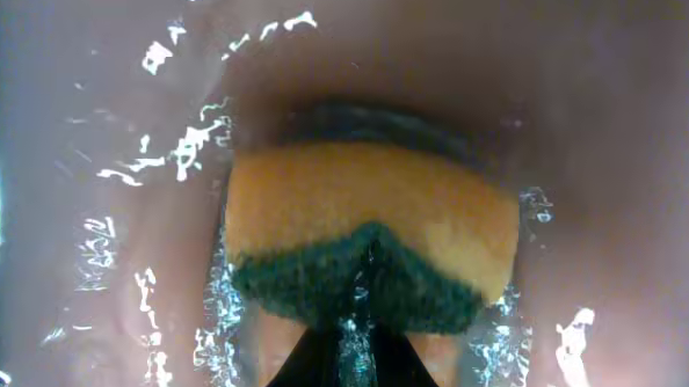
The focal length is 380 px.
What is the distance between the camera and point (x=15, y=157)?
Roughly 8.7 centimetres
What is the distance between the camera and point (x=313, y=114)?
Roughly 8.0 centimetres
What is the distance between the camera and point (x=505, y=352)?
Roughly 9.3 centimetres
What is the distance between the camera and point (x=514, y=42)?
Roughly 7.0 centimetres
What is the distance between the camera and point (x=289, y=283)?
Roughly 7.4 centimetres
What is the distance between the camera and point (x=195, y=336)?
Roughly 9.8 centimetres
